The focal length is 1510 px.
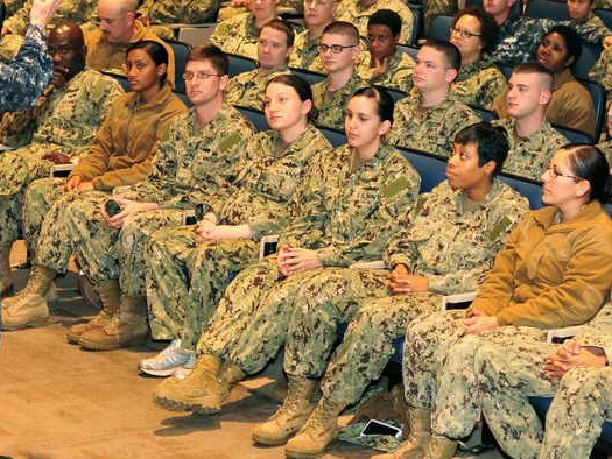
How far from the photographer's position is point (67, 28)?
6.80 meters

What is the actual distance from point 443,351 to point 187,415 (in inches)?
41.9

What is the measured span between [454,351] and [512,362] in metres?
0.19

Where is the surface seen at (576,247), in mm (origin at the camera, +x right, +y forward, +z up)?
(820, 4582, -55)

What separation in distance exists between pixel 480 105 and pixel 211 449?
2.69 meters

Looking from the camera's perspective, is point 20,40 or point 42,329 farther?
point 20,40

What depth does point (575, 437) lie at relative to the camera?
4.09 metres

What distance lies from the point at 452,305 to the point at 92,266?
174cm

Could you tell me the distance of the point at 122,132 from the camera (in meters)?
6.38

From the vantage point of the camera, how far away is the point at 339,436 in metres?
4.95

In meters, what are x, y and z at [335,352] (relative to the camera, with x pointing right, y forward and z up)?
(0.09, 4.88, -0.40)

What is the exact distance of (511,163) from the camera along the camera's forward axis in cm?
558

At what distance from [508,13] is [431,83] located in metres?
2.39

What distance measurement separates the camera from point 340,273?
4974 millimetres

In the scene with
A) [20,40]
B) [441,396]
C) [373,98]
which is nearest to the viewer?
[441,396]

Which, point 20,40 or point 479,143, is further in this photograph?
point 20,40

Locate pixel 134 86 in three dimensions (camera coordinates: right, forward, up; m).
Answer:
(-0.72, 6.33, 0.60)

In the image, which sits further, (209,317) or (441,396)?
(209,317)

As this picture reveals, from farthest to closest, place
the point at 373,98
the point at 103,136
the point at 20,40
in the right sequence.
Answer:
the point at 20,40 > the point at 103,136 > the point at 373,98

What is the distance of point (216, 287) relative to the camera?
17.9ft

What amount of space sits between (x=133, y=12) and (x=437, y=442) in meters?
3.51

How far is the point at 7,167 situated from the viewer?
21.3 feet

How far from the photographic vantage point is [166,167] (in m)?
6.08
